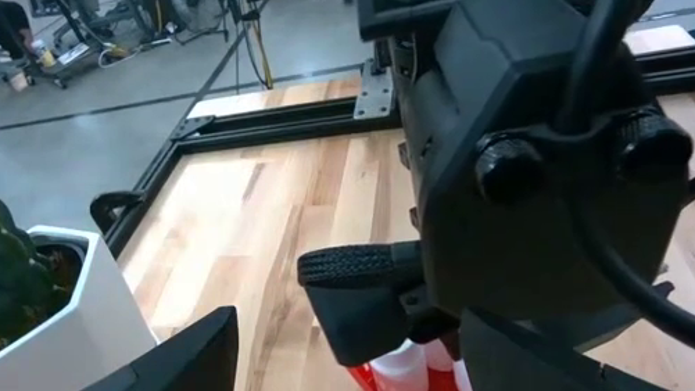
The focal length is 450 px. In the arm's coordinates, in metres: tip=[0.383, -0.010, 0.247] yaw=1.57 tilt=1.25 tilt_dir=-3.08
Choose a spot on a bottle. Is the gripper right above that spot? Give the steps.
Bottle: at (400, 366)
Where the gripper would land: below the picture
Gap right in the picture: about 0.016 m
Gap up in the picture: about 0.114 m
Picture right, in the arm's axes = (cos(yaw), sin(yaw)) = (cos(1.57), sin(1.57)) = (0.001, 1.000)
Picture up, in the arm's axes = (-sin(yaw), cos(yaw)) = (-1.000, 0.001)
Move = gap right * picture right + gap up * picture up = 0.016 * (0.001, 1.000) + 0.114 * (-1.000, 0.001) = (-0.114, 0.016) m
Goal = tip + move = (0.383, -0.010) + (-0.114, 0.016) = (0.269, 0.006) m
Distance to move = sqrt((-0.114)^2 + 0.016^2) = 0.115 m
Lined up (within 0.02 m)? 0.115 >= 0.02, so no
